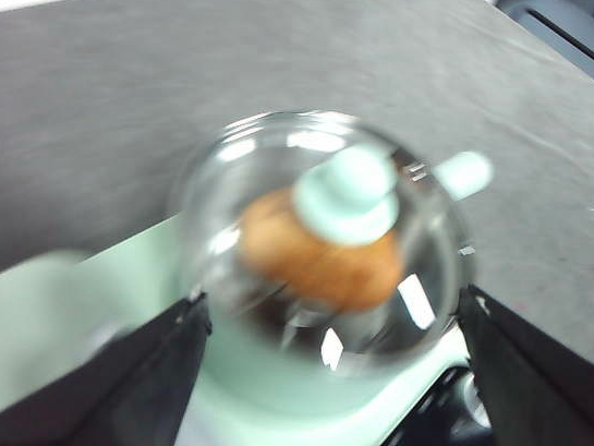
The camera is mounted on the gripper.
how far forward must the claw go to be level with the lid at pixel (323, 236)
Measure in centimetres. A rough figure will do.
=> The remaining forward travel before the fingers are even with the lid at pixel (323, 236) is 11 centimetres.
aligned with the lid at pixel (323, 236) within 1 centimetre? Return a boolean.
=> false
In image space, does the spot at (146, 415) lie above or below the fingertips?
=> The spot at (146, 415) appears below the fingertips in the picture.
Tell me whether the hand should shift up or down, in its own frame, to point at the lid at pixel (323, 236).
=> In the tool frame, the vertical direction toward the lid at pixel (323, 236) is down.
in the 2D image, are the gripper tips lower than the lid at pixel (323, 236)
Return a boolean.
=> True.
